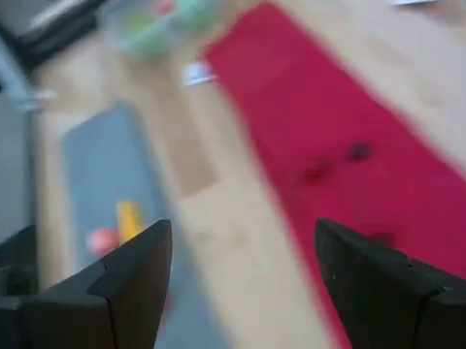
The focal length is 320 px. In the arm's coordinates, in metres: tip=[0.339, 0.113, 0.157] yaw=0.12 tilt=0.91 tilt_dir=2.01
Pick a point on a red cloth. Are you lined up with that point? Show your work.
Red cloth: pixel (394, 194)
Spot straight below the gripper: (305, 292)
Error right in the picture ≈ 0.079 m
Error up in the picture ≈ 0.070 m
Picture right, in the arm's axes = (cos(yaw), sin(yaw)) = (cos(0.12), sin(0.12)) = (0.993, 0.120)
Picture up, in the arm's axes = (-sin(yaw), cos(yaw)) = (-0.120, 0.993)
Move = error right × picture right + error up × picture up = 0.079 × (0.993, 0.120) + 0.070 × (-0.120, 0.993) = (0.070, 0.079) m
New position = tip + move = (0.339, 0.113) + (0.070, 0.079) = (0.409, 0.192) m
Length of the move = √(0.070² + 0.079²) = 0.106 m
Lined up (within 0.02 m)? 0.106 ≥ 0.02, so no
